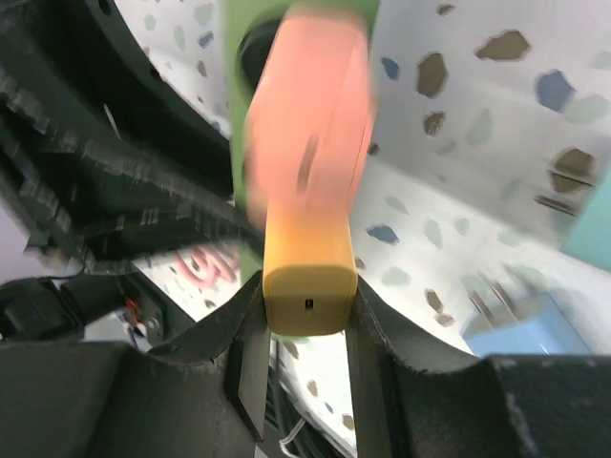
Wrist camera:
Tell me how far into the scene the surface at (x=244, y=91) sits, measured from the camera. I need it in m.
about 0.143 meters

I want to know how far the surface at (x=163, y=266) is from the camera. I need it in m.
about 0.419 meters

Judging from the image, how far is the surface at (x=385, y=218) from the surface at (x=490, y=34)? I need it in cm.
about 10.1 centimeters

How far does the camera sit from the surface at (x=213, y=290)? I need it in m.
about 0.370 meters

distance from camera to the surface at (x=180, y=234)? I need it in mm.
about 173 millimeters

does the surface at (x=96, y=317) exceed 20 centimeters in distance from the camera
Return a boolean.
true

